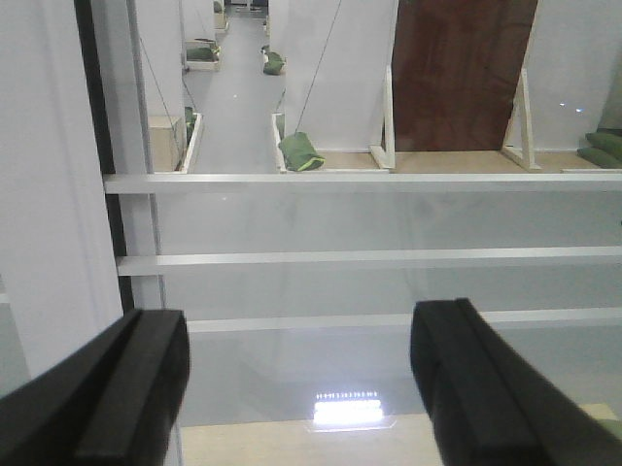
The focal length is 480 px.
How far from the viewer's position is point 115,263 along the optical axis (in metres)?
0.351

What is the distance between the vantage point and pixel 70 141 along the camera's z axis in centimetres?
30.3

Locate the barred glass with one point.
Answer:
(390,217)

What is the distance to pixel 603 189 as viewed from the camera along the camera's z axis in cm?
37.6

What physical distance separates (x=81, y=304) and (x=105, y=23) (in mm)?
199

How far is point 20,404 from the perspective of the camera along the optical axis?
0.076 metres

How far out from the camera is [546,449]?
6.9 cm

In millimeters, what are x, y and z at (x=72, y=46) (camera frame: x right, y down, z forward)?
(-129, -94, 269)

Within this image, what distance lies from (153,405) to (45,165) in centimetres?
27.3

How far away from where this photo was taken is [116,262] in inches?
13.91

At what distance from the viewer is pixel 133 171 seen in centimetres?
33.8

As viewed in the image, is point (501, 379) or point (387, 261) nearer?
point (501, 379)

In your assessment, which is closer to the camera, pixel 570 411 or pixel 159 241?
pixel 570 411

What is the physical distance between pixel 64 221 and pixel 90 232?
0.018m

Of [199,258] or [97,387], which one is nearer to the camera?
[97,387]

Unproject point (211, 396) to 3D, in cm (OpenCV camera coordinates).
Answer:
(-8.3, 16.5, 43.6)

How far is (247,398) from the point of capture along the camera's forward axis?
45.2 cm

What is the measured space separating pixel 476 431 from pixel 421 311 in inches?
1.41
